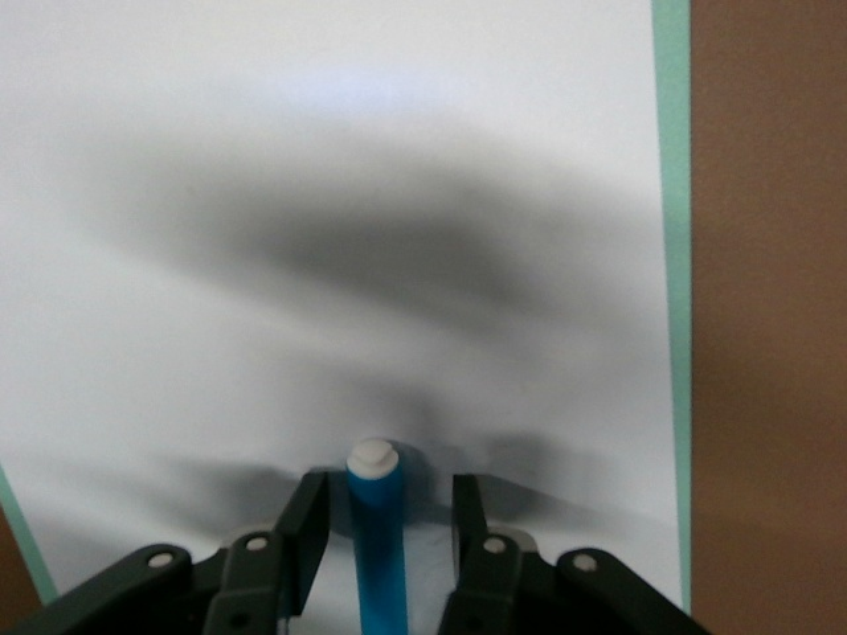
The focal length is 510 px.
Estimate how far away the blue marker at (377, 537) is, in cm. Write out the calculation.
Actual size ~ 1.5 cm
Edge pixels: (354, 540), (402, 535)
Size in pixels = sqrt((402 - 354)**2 + (540 - 535)**2) = 48 px
Distance from the camera = focal length * actual size / size in pixels = 510 * 1.5 / 48 = 15.9 cm
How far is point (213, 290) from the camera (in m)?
0.145
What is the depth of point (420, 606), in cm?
17.5
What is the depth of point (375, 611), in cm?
16.3
